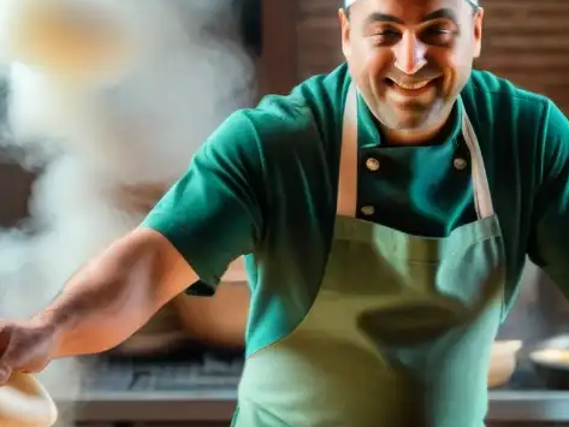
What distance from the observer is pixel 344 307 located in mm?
2263

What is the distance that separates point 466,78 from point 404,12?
0.16m

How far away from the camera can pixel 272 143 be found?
2.26 meters

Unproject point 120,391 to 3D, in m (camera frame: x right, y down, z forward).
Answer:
(-0.46, 0.50, 3.59)

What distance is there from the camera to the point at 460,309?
2.28m

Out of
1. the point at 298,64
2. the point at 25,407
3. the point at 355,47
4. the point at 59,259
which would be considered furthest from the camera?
the point at 298,64

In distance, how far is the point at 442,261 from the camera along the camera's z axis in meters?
2.24

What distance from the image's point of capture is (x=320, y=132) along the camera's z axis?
230cm

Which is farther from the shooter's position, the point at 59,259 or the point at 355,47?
the point at 59,259

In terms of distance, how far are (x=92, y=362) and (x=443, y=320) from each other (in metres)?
1.93

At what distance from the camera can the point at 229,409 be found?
3.50m

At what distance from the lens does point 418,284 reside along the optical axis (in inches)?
88.6

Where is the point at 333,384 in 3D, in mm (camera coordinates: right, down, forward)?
(89, 309, 2275)

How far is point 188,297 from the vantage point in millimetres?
3992

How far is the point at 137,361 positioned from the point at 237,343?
0.34m

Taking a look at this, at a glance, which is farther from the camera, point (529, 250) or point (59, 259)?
point (59, 259)

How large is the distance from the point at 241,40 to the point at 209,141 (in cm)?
263

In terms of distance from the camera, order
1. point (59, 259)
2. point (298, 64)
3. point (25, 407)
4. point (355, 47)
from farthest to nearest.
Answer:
point (298, 64) > point (59, 259) > point (355, 47) > point (25, 407)

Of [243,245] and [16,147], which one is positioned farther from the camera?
[16,147]

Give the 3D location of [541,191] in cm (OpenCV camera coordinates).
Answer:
(48, -4, 231)

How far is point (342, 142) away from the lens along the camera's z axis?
2287mm

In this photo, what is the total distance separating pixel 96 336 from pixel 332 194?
0.51 m

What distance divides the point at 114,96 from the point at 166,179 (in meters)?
0.39
